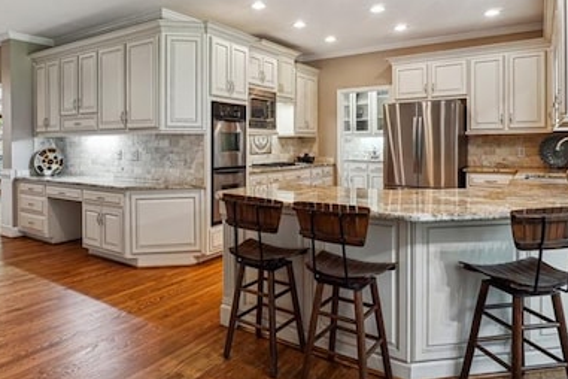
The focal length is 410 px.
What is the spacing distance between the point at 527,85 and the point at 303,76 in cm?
293

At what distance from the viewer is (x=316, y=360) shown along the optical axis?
2.55m

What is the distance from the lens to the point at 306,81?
21.4 ft

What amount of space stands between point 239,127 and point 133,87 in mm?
1293

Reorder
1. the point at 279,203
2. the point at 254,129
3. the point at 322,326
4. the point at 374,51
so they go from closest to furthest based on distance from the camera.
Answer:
the point at 279,203, the point at 322,326, the point at 254,129, the point at 374,51

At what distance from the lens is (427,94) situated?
5.55 m

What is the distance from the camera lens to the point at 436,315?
236 cm

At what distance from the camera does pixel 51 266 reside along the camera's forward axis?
4228 millimetres

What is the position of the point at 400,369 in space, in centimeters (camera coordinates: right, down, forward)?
(60, 95, 236)

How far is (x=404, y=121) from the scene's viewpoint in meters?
5.61

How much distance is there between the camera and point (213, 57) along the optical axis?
4.41m

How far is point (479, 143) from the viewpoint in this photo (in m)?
5.75

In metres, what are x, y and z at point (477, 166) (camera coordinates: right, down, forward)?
(2.53, -0.33, 5.76)

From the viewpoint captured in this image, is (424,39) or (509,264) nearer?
(509,264)

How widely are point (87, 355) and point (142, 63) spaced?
9.91 feet

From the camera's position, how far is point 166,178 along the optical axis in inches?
192

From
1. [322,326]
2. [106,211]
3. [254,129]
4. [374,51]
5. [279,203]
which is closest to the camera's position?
[279,203]

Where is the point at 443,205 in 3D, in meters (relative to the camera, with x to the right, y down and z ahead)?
(0.85, 0.07, 2.36)

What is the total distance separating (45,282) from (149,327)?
155cm

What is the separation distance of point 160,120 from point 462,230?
3.10 metres

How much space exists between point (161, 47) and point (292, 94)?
2.39 metres

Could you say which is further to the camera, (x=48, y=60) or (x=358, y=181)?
(x=358, y=181)

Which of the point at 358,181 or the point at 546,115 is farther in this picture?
the point at 358,181
